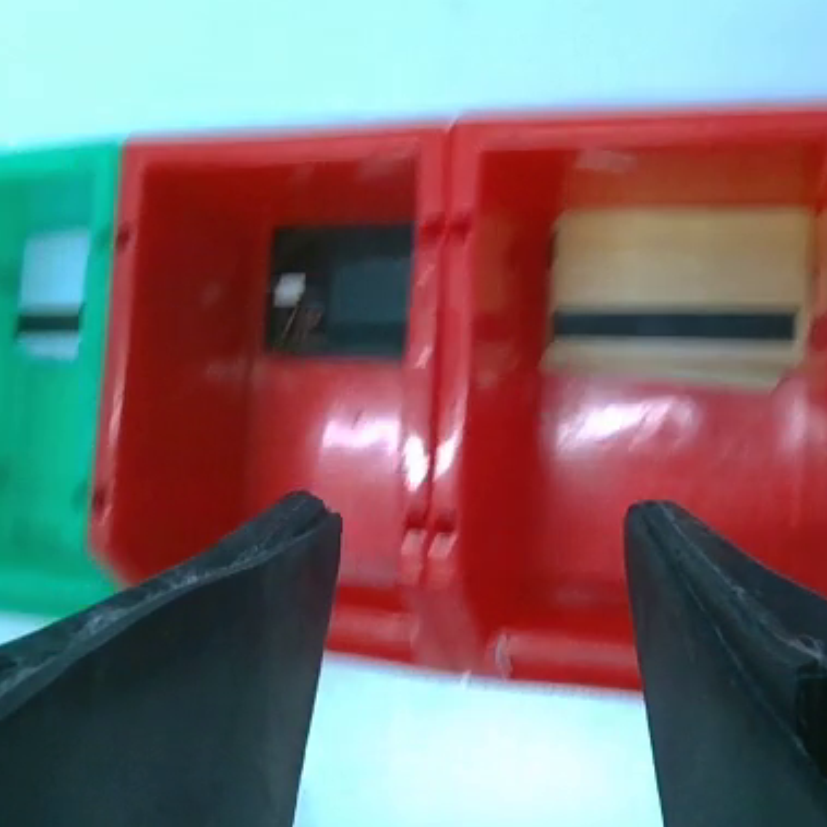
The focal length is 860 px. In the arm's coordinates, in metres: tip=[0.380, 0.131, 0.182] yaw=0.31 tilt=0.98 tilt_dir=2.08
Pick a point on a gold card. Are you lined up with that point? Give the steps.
Gold card: pixel (684, 282)
Going straight down, the gripper lands at: (615, 494)
Gap right in the picture ≈ 0.026 m
Gap up in the picture ≈ 0.076 m
Picture right, in the arm's axes = (cos(yaw), sin(yaw)) = (cos(0.31), sin(0.31)) = (0.952, 0.305)
Picture up, in the arm's axes = (-sin(yaw), cos(yaw)) = (-0.305, 0.952)
Move = gap right · picture right + gap up · picture up = 0.026 · (0.952, 0.305) + 0.076 · (-0.305, 0.952) = (0.002, 0.080) m
Target = tip + move = (0.380, 0.131) + (0.002, 0.080) = (0.382, 0.211) m
Length of the move = √(0.002² + 0.080²) = 0.080 m
Lined up (within 0.02 m)? 0.080 ≥ 0.02, so no
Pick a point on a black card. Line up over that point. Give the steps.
Black card: pixel (348, 289)
Going straight down, the gripper lands at: (615, 494)
Gap right in the picture ≈ -0.104 m
Gap up in the picture ≈ 0.081 m
Picture right, in the arm's axes = (cos(yaw), sin(yaw)) = (cos(0.31), sin(0.31)) = (0.952, 0.305)
Picture up, in the arm's axes = (-sin(yaw), cos(yaw)) = (-0.305, 0.952)
Move = gap right · picture right + gap up · picture up = -0.104 · (0.952, 0.305) + 0.081 · (-0.305, 0.952) = (-0.124, 0.045) m
Target = tip + move = (0.380, 0.131) + (-0.124, 0.045) = (0.256, 0.176) m
Length of the move = √((-0.124)² + 0.045²) = 0.132 m
Lined up already (within 0.02 m)? 0.132 ≥ 0.02, so no
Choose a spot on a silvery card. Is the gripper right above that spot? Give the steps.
Silvery card: pixel (60, 293)
Going straight down, the gripper lands at: (615, 494)
Gap right in the picture ≈ -0.243 m
Gap up in the picture ≈ 0.086 m
Picture right, in the arm's axes = (cos(yaw), sin(yaw)) = (cos(0.31), sin(0.31)) = (0.952, 0.305)
Picture up, in the arm's axes = (-sin(yaw), cos(yaw)) = (-0.305, 0.952)
Move = gap right · picture right + gap up · picture up = -0.243 · (0.952, 0.305) + 0.086 · (-0.305, 0.952) = (-0.258, 0.008) m
Target = tip + move = (0.380, 0.131) + (-0.258, 0.008) = (0.122, 0.139) m
Length of the move = √((-0.258)² + 0.008²) = 0.258 m
Lined up (within 0.02 m)? 0.258 ≥ 0.02, so no
